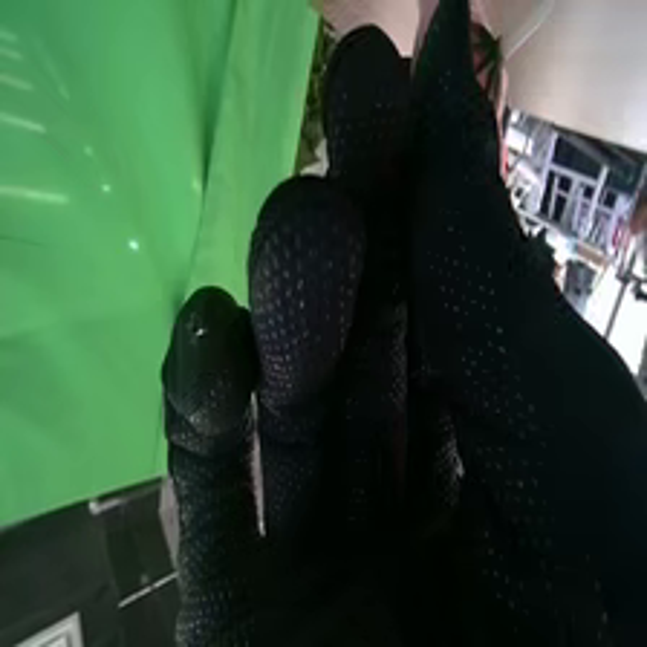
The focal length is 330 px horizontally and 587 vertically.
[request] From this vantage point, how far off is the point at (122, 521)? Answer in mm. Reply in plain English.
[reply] From the lens, the point at (122, 521) is about 2288 millimetres away.
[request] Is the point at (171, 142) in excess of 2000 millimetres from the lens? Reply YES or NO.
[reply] NO
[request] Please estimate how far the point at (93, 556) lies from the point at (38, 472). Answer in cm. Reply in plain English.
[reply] The distance from the point at (93, 556) to the point at (38, 472) is 129 centimetres.
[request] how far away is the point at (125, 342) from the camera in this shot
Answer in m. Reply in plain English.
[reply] Along the camera's viewing axis, the point at (125, 342) is 1.12 metres out.
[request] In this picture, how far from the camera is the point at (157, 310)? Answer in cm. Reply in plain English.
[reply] From the viewpoint of this photo, the point at (157, 310) is 115 centimetres away.
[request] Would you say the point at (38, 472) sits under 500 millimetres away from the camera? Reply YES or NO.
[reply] NO
